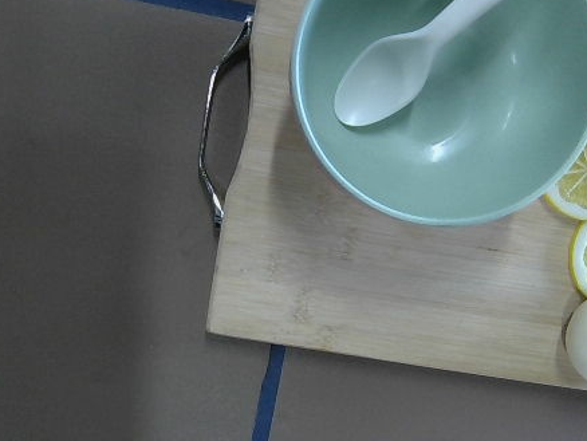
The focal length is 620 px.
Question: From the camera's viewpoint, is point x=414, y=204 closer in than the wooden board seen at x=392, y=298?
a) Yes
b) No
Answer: a

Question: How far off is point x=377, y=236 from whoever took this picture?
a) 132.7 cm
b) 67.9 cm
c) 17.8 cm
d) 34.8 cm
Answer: d

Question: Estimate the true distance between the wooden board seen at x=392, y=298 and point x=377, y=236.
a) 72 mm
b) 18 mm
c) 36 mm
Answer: c

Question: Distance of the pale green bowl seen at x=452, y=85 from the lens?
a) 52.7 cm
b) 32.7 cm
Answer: b

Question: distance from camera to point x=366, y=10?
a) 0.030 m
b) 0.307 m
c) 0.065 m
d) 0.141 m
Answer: b

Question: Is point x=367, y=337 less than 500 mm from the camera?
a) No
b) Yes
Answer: b

